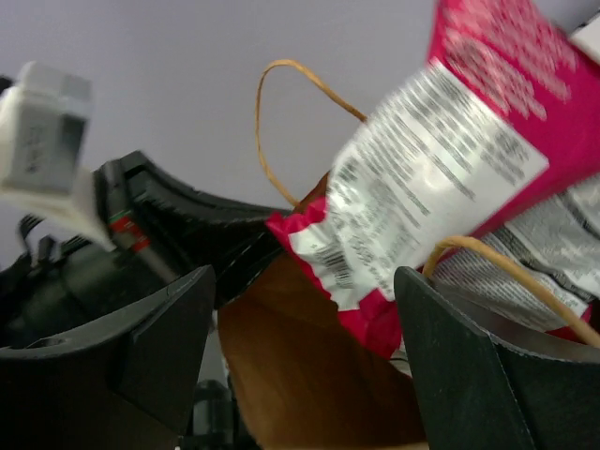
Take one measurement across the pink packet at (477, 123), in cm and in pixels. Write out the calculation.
True size ≈ 14.4 cm
Edge pixels: (307, 273), (569, 43)
Size in pixels = √((569 - 307)² + (273 - 43)²) = 349 px
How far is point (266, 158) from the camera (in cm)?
54.8
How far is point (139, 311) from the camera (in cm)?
9.5
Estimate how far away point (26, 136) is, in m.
0.129
